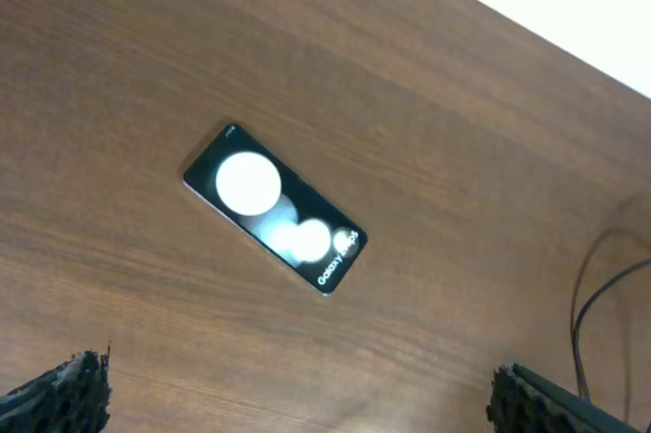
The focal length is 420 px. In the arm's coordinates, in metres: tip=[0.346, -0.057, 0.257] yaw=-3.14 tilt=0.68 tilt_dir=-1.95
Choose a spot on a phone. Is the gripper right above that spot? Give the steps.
Phone: pixel (238, 177)
Going straight down, the gripper lands at: (210, 326)
Offset right in the image: about 0.016 m
Offset up in the image: about 0.128 m
Image right, in the arm's axes = (cos(yaw), sin(yaw)) = (cos(-3.14), sin(-3.14)) = (-1.000, -0.002)
Image up, in the arm's axes = (-sin(yaw), cos(yaw)) = (0.002, -1.000)
Move = offset right * image right + offset up * image up = 0.016 * (-1.000, -0.002) + 0.128 * (0.002, -1.000) = (-0.016, -0.128) m
Goal = tip + move = (0.346, -0.057) + (-0.016, -0.128) = (0.330, -0.185) m
Distance to move = sqrt((-0.016)^2 + (-0.128)^2) = 0.129 m
Lined up (within 0.02 m)? 0.129 >= 0.02, so no
